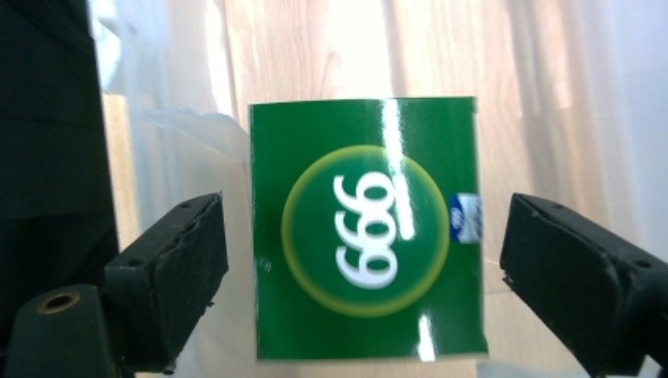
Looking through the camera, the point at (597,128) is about 19.6 cm away.
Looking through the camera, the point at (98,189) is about 22.1 cm away.
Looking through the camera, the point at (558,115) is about 19.6 cm away.
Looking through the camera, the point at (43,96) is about 20.4 cm away.
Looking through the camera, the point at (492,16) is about 19.6 cm away.
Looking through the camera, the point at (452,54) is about 19.5 cm away.
